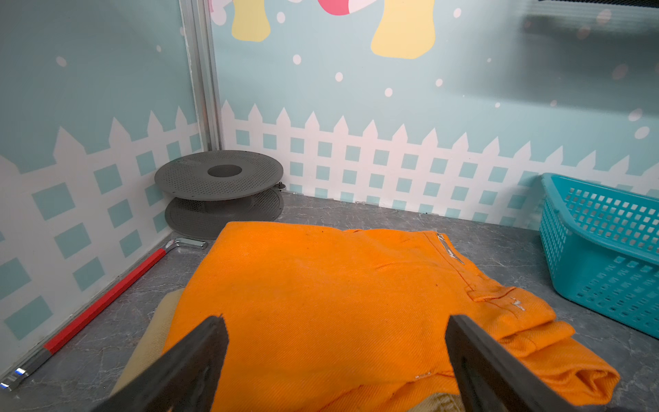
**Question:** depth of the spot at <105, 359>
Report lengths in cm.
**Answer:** The distance between the lens and the spot at <105, 359> is 20.9 centimeters.

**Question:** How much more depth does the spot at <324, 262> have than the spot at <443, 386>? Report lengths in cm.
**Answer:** The spot at <324, 262> sits deeper in the scene than the spot at <443, 386>, by 11.2 centimeters.

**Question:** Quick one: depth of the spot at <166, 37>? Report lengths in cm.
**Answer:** In camera coordinates, the spot at <166, 37> has a depth of 37.1 centimeters.

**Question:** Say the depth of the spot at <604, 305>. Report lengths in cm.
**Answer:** Measured from the camera, the spot at <604, 305> is 29.0 centimeters away.

